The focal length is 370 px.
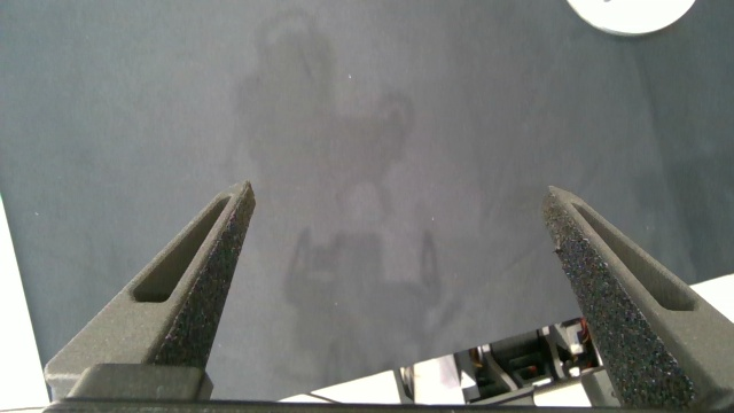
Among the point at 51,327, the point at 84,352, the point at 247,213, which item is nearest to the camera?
the point at 84,352

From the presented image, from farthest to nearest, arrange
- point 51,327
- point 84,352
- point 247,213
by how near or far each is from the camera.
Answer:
point 51,327 > point 247,213 > point 84,352

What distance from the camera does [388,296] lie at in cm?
32.8

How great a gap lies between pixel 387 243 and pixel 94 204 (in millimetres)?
254

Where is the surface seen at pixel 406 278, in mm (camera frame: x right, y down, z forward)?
(35, 64, 330)

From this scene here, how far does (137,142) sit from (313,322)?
8.60 inches

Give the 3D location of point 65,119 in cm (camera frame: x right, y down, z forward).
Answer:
(-25.9, -7.4, 31.7)

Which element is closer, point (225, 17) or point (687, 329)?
point (687, 329)

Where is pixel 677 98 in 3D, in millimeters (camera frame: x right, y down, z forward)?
(294, -102, 349)

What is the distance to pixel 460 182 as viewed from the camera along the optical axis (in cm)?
33.5

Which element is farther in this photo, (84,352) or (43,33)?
(43,33)

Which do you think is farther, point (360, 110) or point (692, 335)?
point (360, 110)

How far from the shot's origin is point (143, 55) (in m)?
0.32

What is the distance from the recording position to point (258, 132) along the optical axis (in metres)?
0.33

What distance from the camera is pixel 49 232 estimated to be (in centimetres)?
31.3

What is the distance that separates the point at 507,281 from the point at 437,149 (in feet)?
0.44

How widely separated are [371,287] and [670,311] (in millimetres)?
262

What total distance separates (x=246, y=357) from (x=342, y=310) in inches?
3.62

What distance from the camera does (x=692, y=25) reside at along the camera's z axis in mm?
352

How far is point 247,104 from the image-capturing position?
326 millimetres

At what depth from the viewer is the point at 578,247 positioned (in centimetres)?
10.2

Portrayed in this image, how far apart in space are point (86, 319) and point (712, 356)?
0.39 metres

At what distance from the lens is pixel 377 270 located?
12.94 inches
